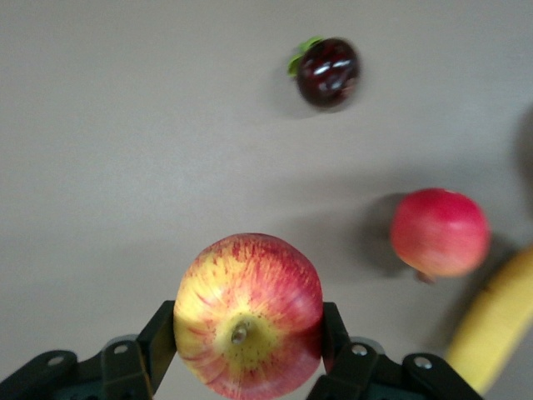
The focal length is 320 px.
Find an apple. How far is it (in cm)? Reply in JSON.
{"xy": [248, 306], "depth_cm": 13.2}
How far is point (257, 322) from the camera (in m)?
0.13
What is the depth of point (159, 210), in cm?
35.5
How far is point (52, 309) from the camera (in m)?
0.38
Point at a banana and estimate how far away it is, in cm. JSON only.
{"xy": [498, 318], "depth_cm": 30.0}
